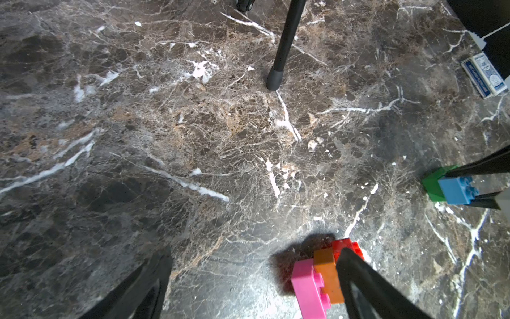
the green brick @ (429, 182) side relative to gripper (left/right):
right
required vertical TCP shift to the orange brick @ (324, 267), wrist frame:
2.6 inches down
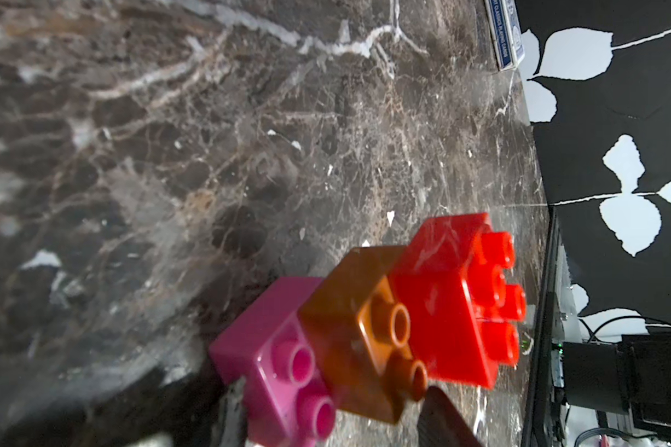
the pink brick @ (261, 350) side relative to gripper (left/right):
left
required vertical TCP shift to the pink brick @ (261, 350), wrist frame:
0.7 inches up
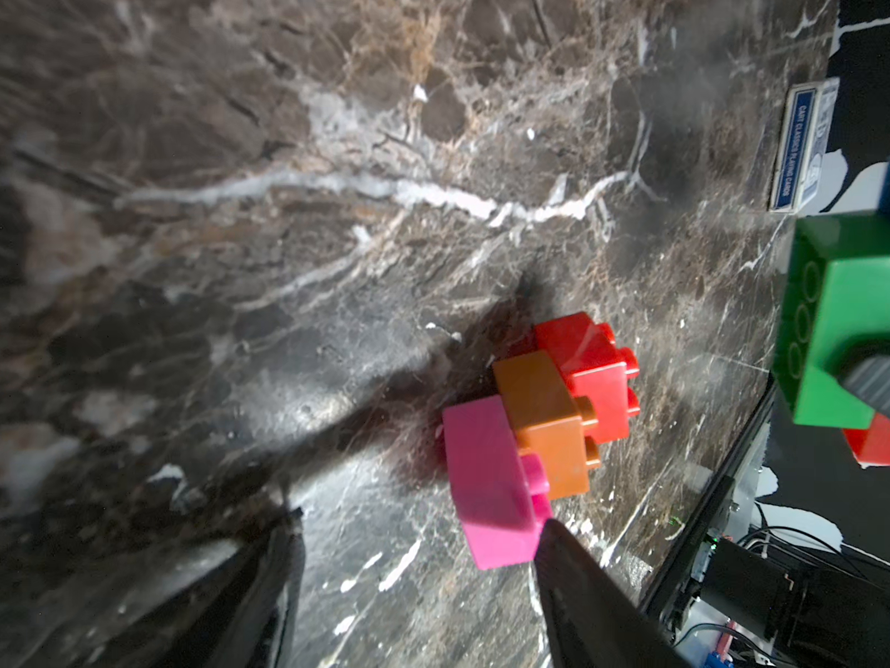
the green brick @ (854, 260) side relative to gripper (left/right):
right
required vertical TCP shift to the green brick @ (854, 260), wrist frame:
2.1 inches up
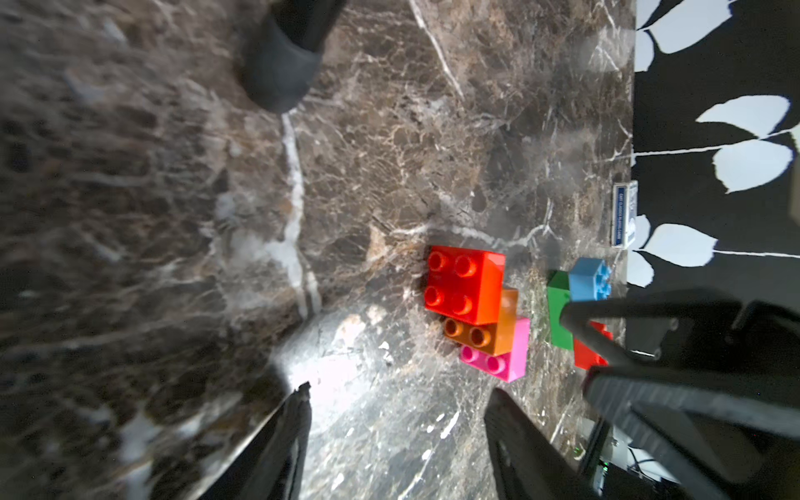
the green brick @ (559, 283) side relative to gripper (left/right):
right
